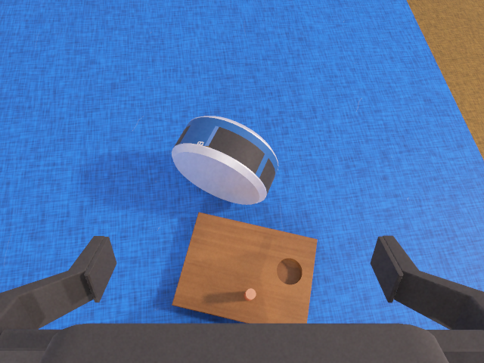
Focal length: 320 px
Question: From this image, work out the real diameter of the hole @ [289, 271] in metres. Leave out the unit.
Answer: 0.021

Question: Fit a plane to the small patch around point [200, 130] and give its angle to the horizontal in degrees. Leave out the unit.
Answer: 28

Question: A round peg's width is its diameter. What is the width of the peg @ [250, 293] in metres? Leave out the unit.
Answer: 0.008

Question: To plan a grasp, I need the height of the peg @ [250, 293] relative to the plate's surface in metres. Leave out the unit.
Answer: 0.023

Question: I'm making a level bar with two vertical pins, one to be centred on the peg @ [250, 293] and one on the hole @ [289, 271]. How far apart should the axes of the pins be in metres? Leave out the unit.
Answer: 0.039

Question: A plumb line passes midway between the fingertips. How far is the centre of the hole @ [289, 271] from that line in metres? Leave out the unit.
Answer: 0.048

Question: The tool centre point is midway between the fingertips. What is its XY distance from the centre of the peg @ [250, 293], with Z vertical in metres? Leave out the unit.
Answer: 0.016

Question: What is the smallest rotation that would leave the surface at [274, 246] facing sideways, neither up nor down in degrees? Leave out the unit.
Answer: 90

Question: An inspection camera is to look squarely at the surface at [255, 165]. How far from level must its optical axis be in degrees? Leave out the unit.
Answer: 49

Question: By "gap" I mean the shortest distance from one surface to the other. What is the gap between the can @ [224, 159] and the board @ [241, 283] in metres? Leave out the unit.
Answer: 0.015

